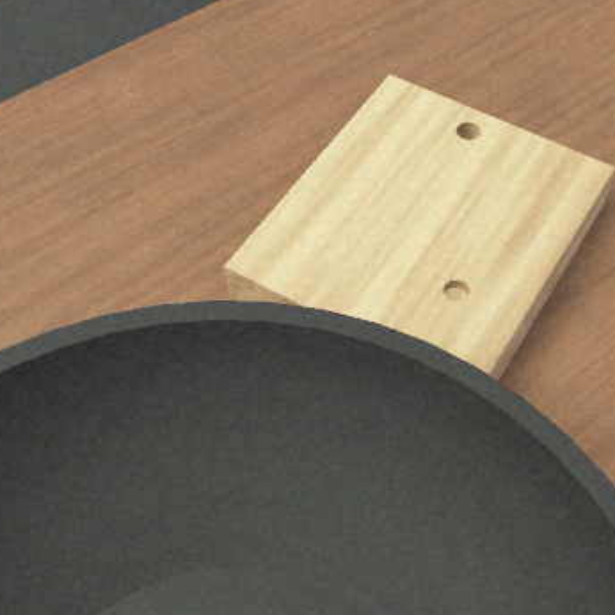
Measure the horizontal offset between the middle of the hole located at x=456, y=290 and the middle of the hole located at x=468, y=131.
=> 58 mm
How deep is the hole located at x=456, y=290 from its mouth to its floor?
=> 3 mm
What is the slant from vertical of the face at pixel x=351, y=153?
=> 90 degrees
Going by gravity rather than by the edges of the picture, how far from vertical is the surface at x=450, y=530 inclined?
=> 47 degrees
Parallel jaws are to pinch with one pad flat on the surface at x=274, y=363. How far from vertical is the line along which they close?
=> 69 degrees
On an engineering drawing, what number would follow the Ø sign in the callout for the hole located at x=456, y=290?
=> 7 mm
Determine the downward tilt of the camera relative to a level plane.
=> 55 degrees
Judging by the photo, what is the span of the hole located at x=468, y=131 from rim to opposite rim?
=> 7 mm
